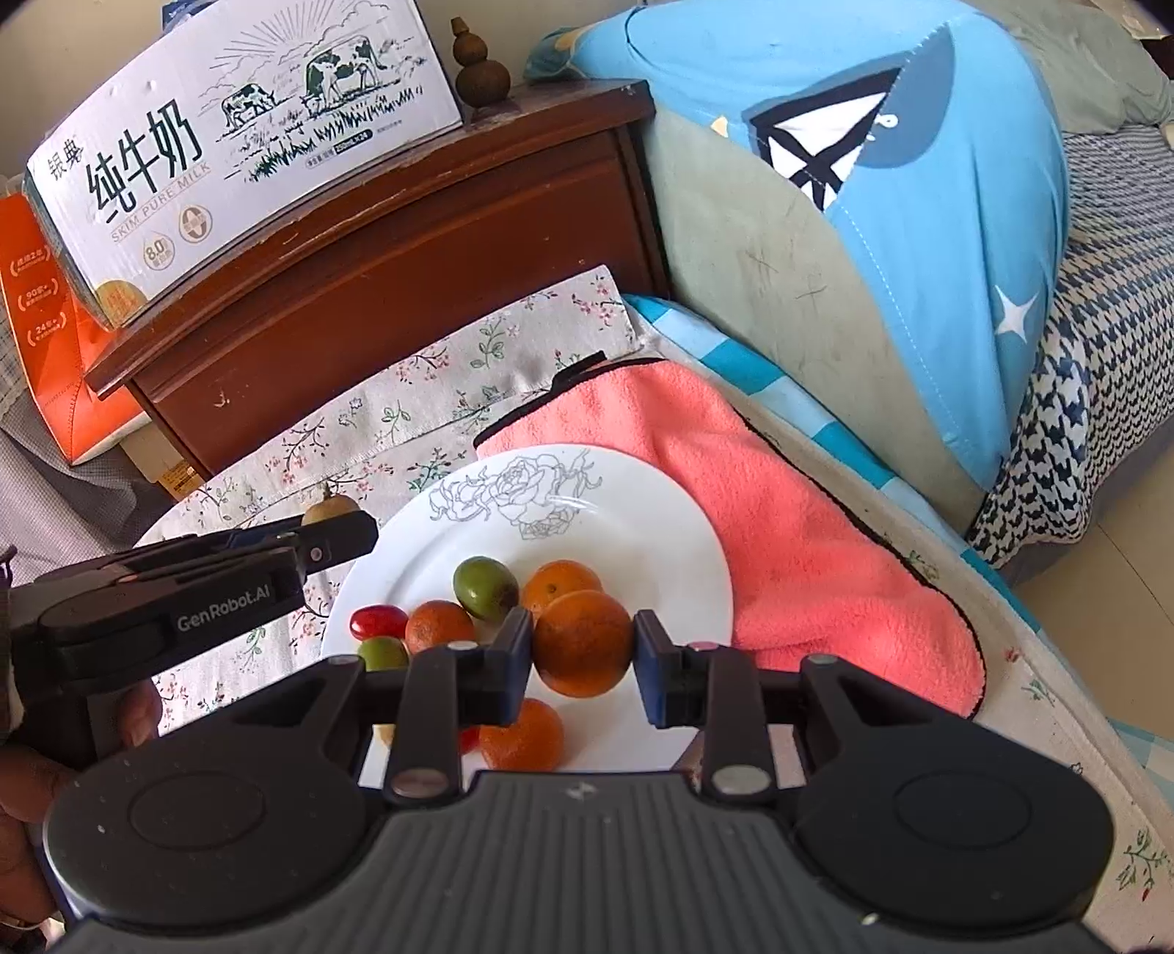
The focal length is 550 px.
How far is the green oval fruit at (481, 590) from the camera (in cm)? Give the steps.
Real size ≈ 2.6 cm
Endpoints: (465, 608), (506, 566)
Apparent size = √((506 − 465)² + (608 − 566)²) = 59 px
Depth = focal length × real size ÷ apparent size = 550 × 2.6 ÷ 59 = 24.2 cm
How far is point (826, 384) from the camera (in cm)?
29.4
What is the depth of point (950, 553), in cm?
21.0
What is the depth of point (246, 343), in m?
0.351
